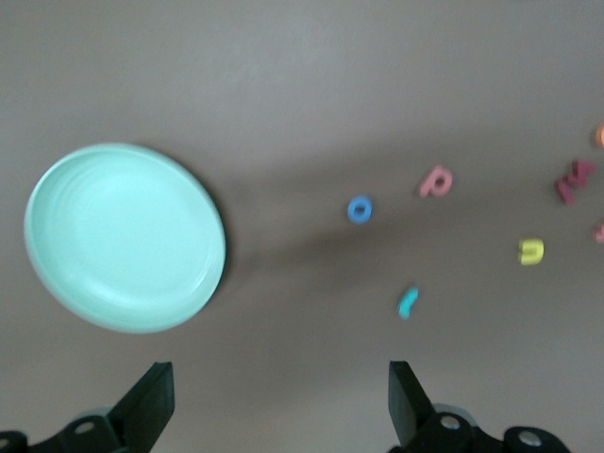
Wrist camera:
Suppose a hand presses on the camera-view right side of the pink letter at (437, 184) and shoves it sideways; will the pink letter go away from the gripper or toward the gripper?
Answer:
Toward the gripper
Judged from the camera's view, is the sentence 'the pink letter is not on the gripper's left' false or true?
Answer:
True
